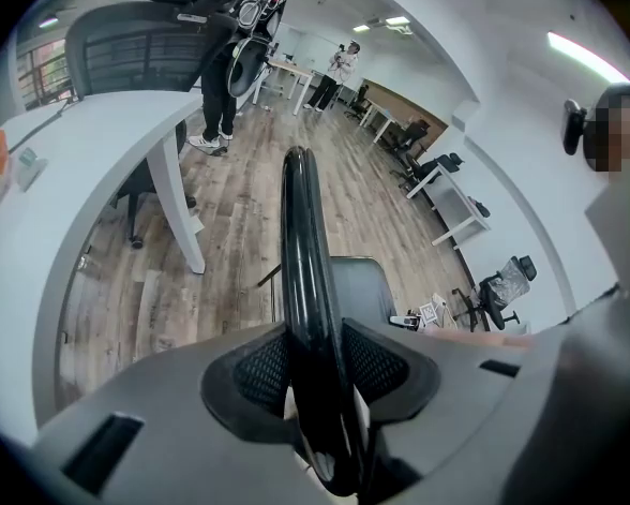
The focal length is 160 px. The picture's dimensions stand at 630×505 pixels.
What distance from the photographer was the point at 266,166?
131.7 centimetres

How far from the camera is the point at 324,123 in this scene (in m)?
2.571

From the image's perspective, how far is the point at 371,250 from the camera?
4.511 feet

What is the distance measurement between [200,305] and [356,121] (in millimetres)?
5507

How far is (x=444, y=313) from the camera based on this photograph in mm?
1386

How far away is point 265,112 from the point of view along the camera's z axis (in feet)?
6.230

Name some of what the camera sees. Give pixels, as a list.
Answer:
- thin black backrest (364,285)

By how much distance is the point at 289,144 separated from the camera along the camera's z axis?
65.84 inches

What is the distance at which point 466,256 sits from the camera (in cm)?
222.2

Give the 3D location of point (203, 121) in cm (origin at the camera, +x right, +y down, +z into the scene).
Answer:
(-126.1, -143.7, 125.6)

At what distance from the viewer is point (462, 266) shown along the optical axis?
2251 mm

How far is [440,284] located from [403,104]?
15.341ft

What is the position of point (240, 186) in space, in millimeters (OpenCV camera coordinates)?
(-566, -498, 1098)

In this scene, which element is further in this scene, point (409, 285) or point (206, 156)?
point (409, 285)

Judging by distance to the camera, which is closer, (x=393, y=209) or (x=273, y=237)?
(x=273, y=237)

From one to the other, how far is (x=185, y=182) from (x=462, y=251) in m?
3.861

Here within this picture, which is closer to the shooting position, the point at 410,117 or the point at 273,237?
the point at 273,237

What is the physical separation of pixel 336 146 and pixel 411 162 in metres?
1.351
